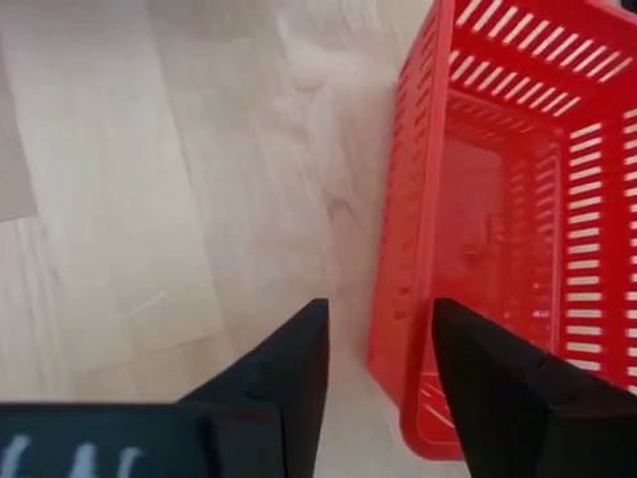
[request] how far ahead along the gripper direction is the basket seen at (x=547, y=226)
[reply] 3.3 in
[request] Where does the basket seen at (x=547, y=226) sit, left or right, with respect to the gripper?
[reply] right
